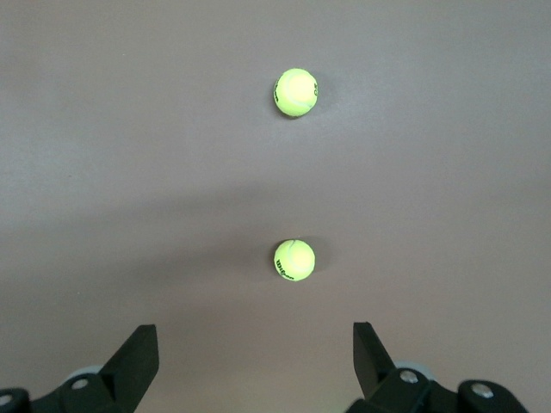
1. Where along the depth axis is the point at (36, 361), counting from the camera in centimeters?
62.6
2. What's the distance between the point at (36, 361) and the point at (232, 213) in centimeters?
47.4
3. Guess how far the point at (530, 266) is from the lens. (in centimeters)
60.0
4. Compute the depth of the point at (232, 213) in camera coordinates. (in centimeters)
57.6
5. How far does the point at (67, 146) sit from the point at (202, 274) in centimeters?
31.3
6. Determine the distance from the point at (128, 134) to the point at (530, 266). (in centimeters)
74.4
